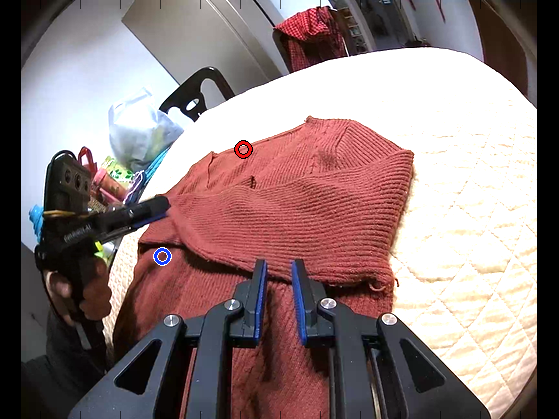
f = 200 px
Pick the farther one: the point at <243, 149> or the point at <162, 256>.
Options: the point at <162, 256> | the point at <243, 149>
the point at <243, 149>
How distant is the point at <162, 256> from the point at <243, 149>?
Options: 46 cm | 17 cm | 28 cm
17 cm
